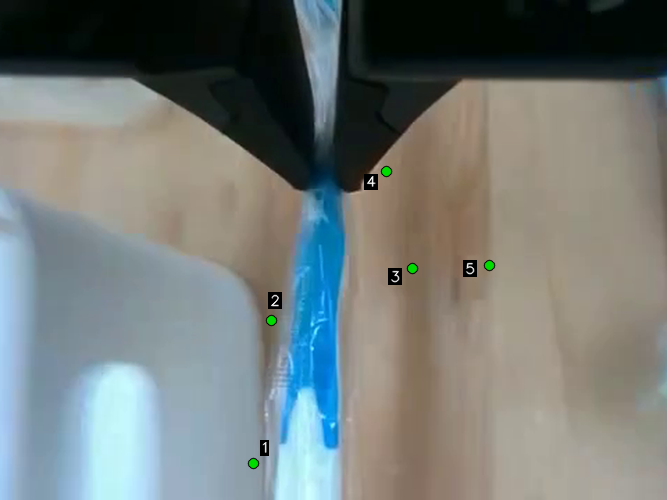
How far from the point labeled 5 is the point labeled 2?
~72 millimetres

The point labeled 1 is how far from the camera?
~138 millimetres

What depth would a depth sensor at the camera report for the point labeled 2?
~150 millimetres

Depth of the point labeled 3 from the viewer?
~133 millimetres

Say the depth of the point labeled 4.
~142 millimetres

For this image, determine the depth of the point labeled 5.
~124 millimetres

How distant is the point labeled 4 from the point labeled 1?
~98 millimetres

